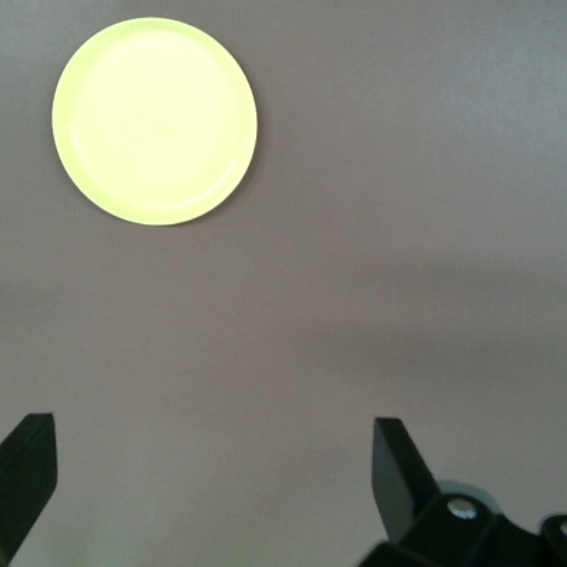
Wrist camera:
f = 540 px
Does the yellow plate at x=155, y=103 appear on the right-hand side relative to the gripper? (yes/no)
no
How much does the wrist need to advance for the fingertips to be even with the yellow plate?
13.9 inches
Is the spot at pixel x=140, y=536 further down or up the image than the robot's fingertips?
down
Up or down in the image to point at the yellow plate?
up
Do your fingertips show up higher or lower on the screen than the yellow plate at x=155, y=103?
lower
